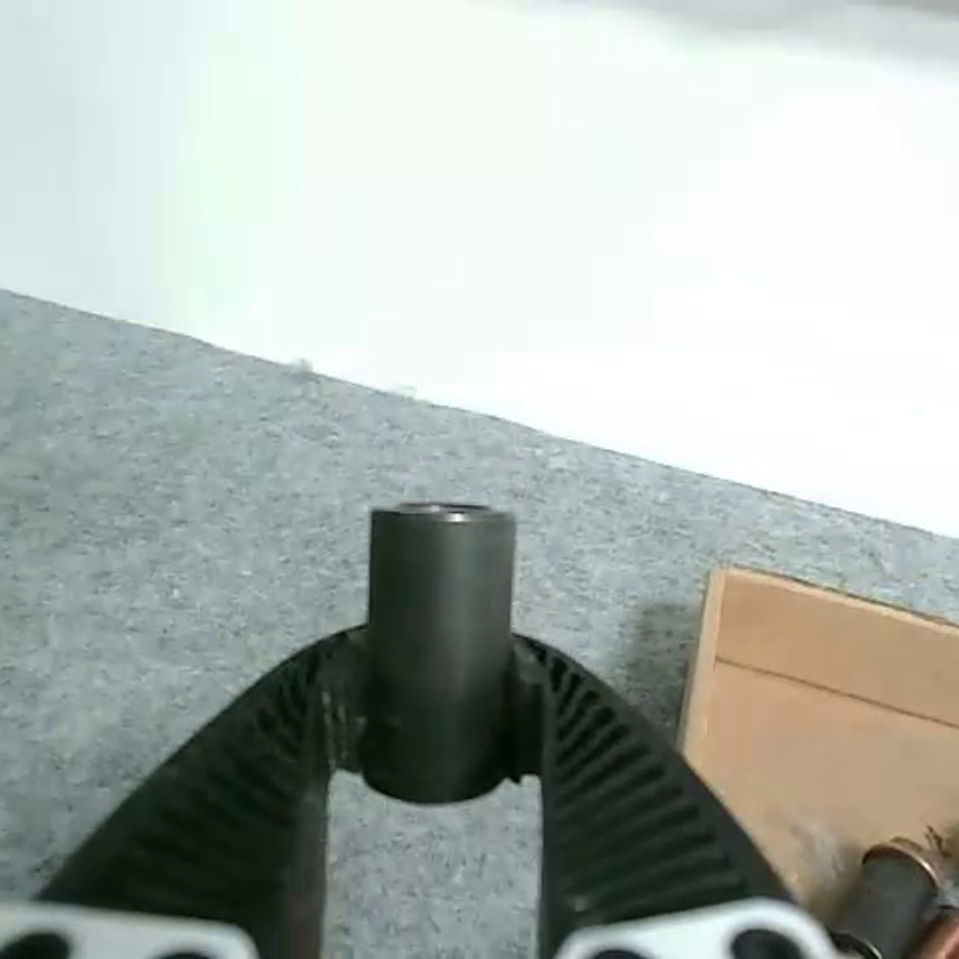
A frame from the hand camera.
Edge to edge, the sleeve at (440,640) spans 2cm.
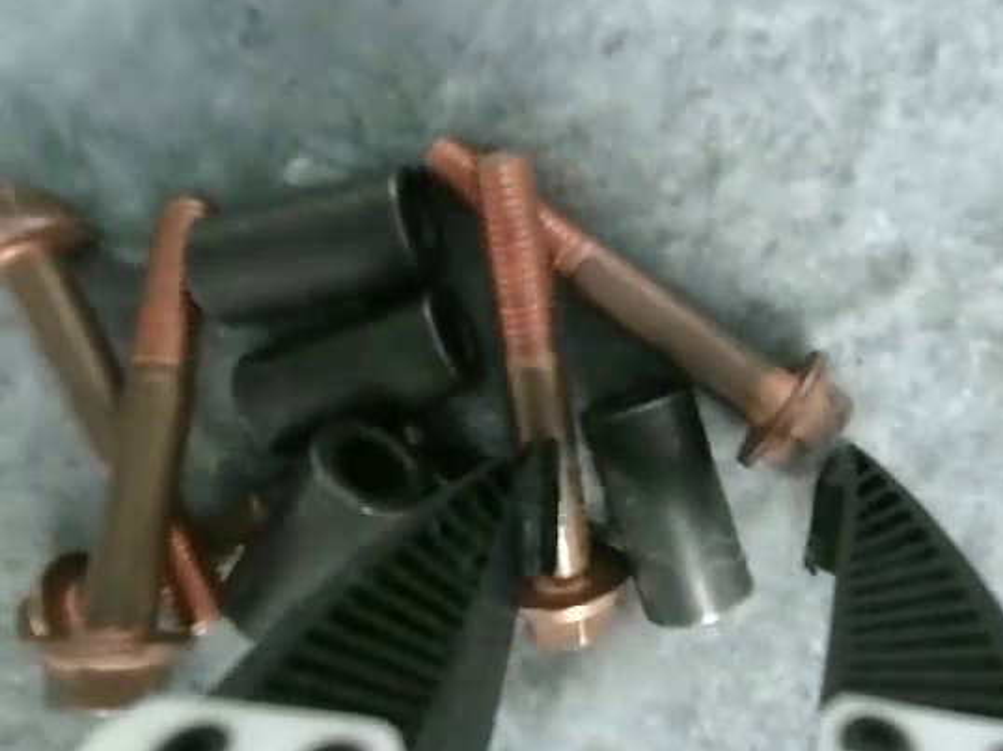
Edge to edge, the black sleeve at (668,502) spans 2cm.
